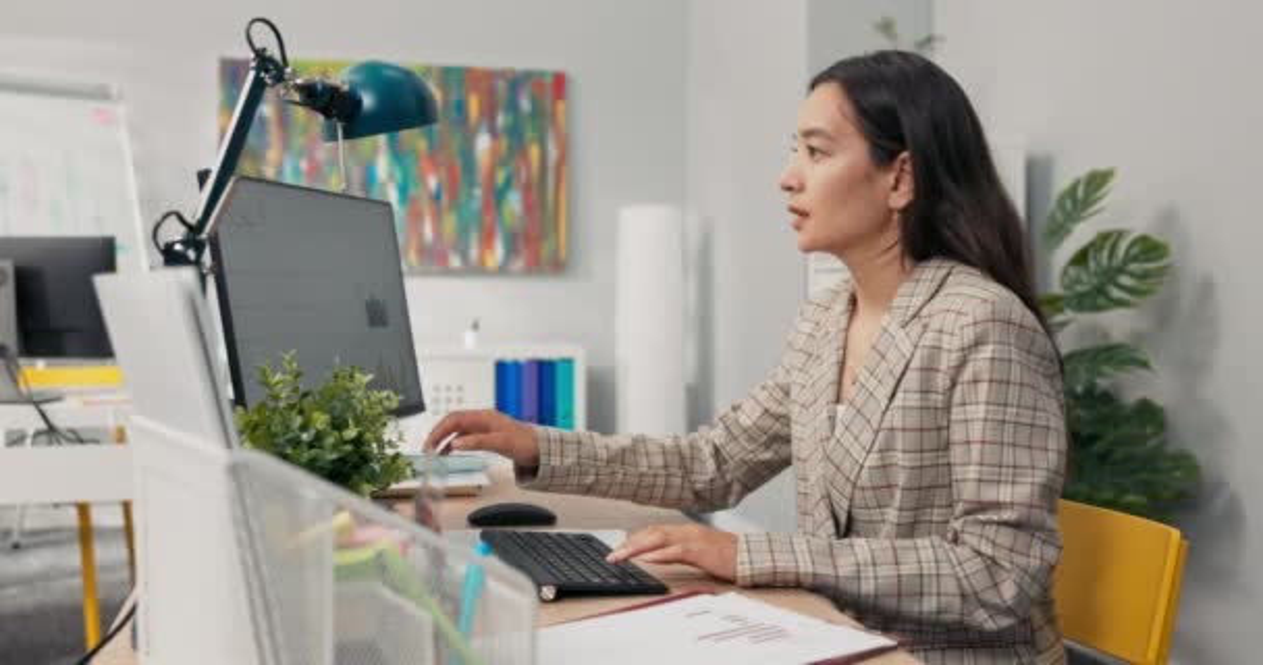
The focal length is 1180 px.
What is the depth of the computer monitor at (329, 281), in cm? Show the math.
Opposite edges: (246, 176), (246, 407)
Real span ≈ 28.2 cm
Apparent span = 407 − 176 = 231 px
Distance = focal length × real span ÷ apparent span = 1180 × 28.2 ÷ 231 = 144.1 cm
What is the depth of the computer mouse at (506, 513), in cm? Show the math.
Opposite edges: (466, 517), (556, 515)
Real span ≈ 10.6 cm
Apparent span = √((556 − 466)² + (517 − 515)²) = 90 px
Distance = focal length × real span ÷ apparent span = 1180 × 10.6 ÷ 90 = 139.0 cm
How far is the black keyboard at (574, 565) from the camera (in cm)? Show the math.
Opposite edges: (480, 532), (668, 590)
Real span ≈ 18.3 cm
Apparent span = √((668 − 480)² + (590 − 532)²) = 197 px
Distance = focal length × real span ÷ apparent span = 1180 × 18.3 ÷ 197 = 109.6 cm
